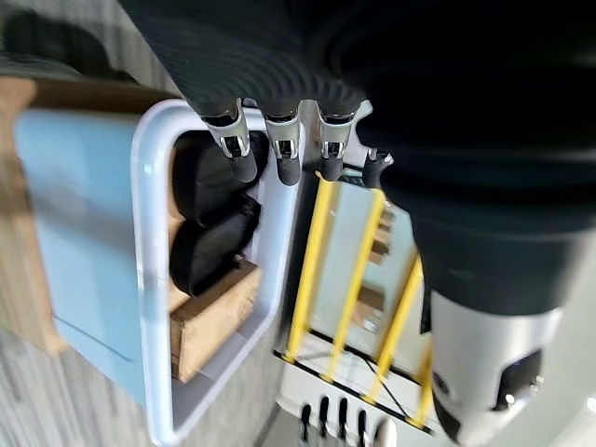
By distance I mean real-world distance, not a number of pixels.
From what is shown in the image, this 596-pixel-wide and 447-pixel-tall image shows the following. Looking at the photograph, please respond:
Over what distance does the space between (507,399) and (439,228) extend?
0.047 metres

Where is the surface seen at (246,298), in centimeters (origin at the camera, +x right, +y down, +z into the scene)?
(-12.0, 11.9, 59.8)

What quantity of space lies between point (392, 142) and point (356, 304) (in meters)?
1.571

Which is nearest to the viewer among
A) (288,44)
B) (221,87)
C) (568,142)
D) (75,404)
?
(568,142)

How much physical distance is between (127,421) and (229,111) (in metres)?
1.318

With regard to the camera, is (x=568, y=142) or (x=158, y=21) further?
(x=158, y=21)

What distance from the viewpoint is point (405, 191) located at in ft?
0.205

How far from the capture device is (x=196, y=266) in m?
0.430

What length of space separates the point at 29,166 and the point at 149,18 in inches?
16.11

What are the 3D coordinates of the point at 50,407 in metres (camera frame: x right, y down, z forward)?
(-0.669, 0.440, 0.764)

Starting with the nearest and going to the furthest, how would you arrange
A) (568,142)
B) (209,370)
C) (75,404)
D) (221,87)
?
(568,142), (221,87), (209,370), (75,404)

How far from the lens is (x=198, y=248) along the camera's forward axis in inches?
16.50

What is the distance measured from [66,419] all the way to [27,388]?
0.182 metres

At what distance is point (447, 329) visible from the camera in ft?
0.238

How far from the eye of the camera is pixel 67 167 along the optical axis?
320 millimetres

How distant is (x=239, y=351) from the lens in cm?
57.3

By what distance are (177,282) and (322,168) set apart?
1.086 ft

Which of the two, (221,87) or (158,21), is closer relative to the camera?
(158,21)

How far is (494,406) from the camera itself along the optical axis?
72 millimetres

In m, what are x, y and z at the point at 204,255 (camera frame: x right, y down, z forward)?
(-0.152, 0.023, 0.441)

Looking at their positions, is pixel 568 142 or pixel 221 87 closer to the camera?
pixel 568 142

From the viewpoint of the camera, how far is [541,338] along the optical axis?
0.064m

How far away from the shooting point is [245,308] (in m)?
0.611
